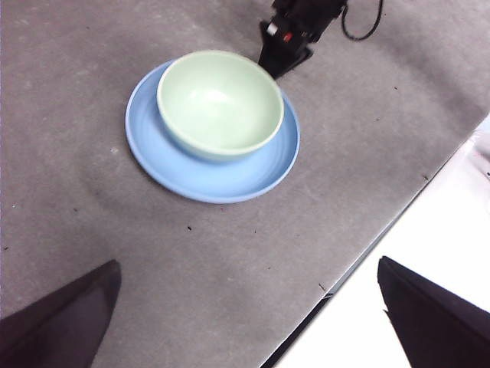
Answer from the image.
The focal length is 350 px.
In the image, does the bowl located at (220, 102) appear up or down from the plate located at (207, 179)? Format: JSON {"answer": "up"}
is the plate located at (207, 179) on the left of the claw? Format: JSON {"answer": true}
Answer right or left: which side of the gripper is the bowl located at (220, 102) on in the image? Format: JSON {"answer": "left"}
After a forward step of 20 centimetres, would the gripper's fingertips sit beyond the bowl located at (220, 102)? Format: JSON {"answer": false}
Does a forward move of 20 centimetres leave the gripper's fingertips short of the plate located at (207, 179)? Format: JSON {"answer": true}
